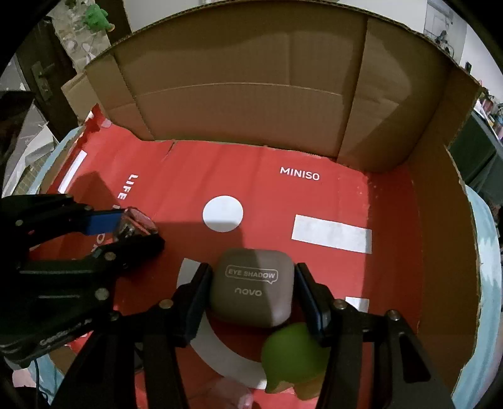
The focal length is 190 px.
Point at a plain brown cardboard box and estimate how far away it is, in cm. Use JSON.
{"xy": [239, 104], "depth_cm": 14.1}
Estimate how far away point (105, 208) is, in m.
0.164
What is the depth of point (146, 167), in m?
0.184
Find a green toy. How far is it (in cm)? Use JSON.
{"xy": [292, 355], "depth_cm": 7.3}
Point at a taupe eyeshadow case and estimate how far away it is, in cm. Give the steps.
Pixel: (251, 286)
Opposite edges: (211, 284), (293, 291)
Size in the image = sqrt((293 - 211)^2 + (291 - 284)^2) = 82 px
Real size ≈ 4.5 cm
Distance from the camera = focal length * real size / size in the image = 190 * 4.5 / 82 = 10.4 cm
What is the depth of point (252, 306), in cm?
9.2
